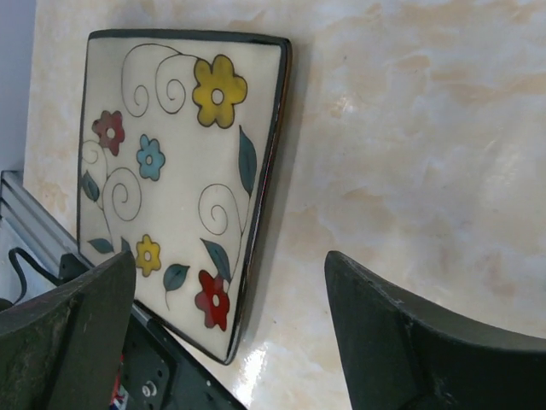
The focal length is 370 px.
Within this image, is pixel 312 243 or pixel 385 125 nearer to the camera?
pixel 385 125

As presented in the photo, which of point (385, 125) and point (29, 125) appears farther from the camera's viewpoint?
point (29, 125)

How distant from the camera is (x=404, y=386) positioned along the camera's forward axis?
8.2cm

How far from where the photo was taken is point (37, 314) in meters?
0.078

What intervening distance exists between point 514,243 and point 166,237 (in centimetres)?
22.1

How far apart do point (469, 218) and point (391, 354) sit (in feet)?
0.364

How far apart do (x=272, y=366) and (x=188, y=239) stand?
10.7 cm

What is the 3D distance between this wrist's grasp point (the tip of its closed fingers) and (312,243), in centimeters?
8.6

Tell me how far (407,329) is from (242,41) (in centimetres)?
18.5

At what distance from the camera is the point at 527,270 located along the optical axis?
166mm

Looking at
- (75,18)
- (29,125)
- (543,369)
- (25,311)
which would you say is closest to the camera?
(543,369)

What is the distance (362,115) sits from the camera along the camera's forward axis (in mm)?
199

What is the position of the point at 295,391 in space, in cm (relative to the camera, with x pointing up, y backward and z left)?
(-12.2, -24.1, -1.4)

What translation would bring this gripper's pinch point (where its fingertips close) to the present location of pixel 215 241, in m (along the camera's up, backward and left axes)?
(-0.004, -0.106, 0.023)

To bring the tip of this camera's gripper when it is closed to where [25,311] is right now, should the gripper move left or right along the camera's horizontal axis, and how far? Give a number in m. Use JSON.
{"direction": "left", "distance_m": 0.041}

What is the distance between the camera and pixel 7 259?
51.5 cm

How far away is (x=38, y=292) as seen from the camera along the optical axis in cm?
40.5

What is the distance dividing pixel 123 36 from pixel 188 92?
0.266 ft

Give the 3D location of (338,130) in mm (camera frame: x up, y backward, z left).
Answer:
(41, -208, -35)

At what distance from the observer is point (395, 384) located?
0.086 metres

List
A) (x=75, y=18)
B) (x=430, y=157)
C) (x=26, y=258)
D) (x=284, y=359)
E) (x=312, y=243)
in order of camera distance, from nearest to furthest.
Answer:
(x=430, y=157) → (x=312, y=243) → (x=284, y=359) → (x=75, y=18) → (x=26, y=258)

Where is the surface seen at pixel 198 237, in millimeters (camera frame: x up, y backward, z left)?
(-24, -264, 55)

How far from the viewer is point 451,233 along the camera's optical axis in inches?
7.13

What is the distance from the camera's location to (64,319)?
81 mm

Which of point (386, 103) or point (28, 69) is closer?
point (386, 103)

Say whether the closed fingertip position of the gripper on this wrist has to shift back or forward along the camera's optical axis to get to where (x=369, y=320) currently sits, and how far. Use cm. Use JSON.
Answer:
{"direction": "back", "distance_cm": 4.6}

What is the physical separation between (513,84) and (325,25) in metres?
0.097
